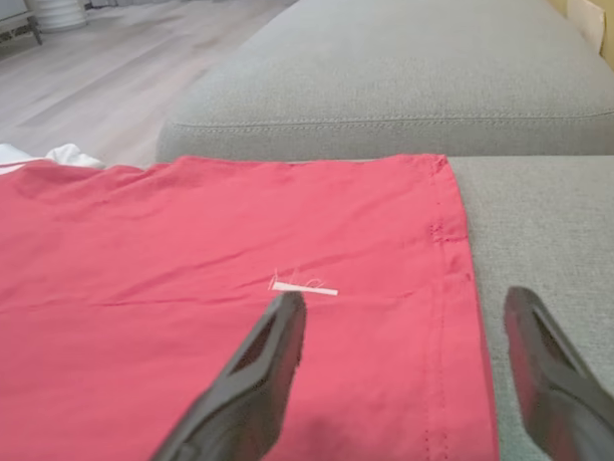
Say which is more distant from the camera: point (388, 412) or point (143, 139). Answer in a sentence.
Comparing how far point (388, 412) and point (143, 139) are from the camera, the farther is point (143, 139).
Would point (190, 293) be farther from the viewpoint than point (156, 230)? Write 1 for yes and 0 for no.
0
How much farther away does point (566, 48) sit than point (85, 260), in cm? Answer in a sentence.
The additional distance from the camera to point (566, 48), beyond point (85, 260), is 33.1 centimeters.
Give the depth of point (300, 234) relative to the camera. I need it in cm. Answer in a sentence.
In this image, the depth of point (300, 234) is roughly 25.0 centimeters.
